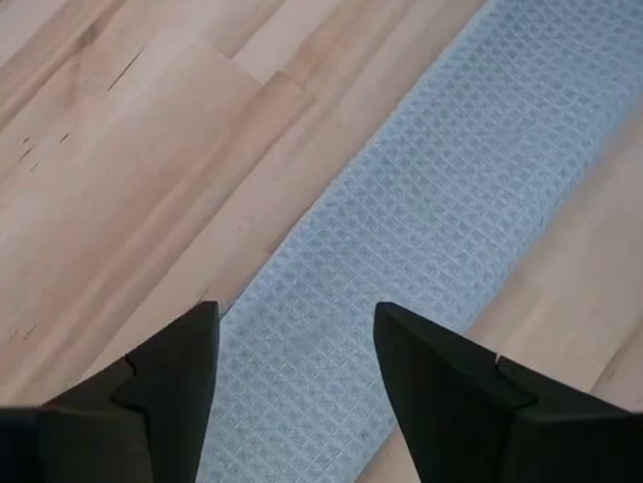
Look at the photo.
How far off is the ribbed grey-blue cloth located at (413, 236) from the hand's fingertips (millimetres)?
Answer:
140 millimetres.
